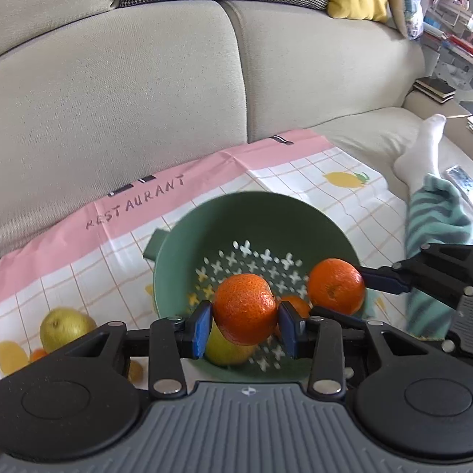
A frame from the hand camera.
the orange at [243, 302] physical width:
0.033 m.
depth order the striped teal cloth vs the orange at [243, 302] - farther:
The striped teal cloth.
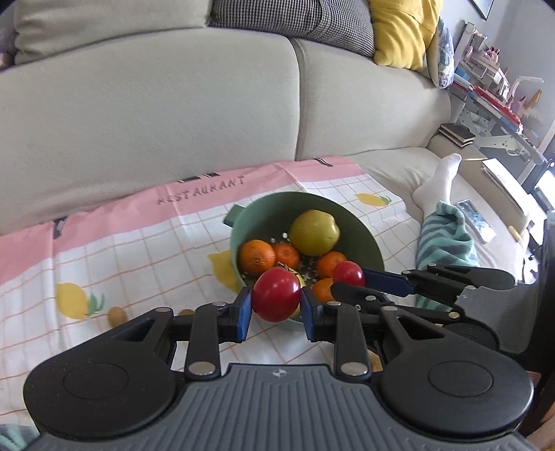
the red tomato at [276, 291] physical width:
0.027 m.
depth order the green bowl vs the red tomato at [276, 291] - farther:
The green bowl.
